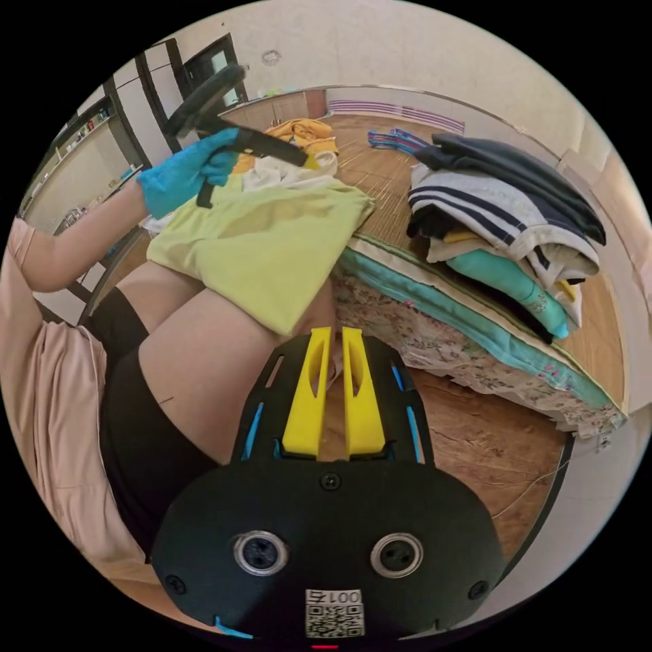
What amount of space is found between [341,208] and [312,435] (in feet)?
1.144

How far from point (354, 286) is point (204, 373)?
30.5 cm

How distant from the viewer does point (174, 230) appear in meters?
0.364

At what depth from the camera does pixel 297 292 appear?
0.691ft

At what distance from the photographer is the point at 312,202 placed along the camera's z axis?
0.315 meters

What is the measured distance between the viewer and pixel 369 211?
0.326 m

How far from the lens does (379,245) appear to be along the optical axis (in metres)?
0.301

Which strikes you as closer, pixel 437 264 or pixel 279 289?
pixel 279 289

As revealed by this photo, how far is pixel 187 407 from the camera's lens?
0.140 metres

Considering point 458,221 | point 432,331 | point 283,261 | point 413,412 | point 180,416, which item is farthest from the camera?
point 432,331

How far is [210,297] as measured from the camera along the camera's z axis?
20.7cm

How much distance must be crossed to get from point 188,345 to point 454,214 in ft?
1.036

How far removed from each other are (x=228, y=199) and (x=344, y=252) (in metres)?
0.303

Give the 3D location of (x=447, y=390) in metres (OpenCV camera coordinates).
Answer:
(0.540, 0.265, 0.741)

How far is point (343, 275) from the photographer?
360mm

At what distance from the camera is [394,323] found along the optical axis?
1.366 feet

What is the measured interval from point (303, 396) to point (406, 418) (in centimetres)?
4.2

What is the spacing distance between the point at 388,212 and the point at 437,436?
0.845 metres

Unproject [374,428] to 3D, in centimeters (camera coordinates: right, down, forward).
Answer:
(1.7, 3.5, 6.4)

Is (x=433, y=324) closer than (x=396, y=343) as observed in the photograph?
Yes

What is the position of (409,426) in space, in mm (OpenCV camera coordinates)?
(30, 36, 63)

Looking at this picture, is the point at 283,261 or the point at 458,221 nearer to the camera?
the point at 458,221

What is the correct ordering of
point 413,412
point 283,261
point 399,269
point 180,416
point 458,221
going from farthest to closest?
point 399,269 > point 283,261 > point 458,221 > point 180,416 > point 413,412
